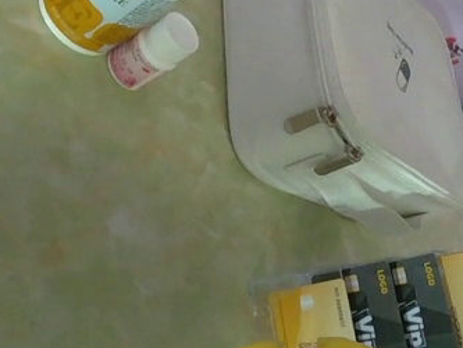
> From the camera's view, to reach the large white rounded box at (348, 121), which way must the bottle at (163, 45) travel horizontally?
right
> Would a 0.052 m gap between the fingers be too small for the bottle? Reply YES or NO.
NO.
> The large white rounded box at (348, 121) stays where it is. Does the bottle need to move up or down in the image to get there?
down
